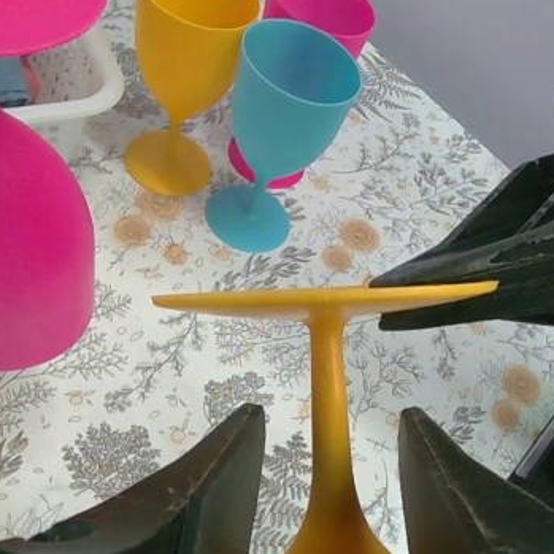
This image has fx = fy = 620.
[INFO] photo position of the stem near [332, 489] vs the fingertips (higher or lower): lower
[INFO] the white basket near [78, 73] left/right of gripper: left
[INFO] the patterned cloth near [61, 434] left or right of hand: left
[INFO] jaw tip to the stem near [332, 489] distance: 17 mm
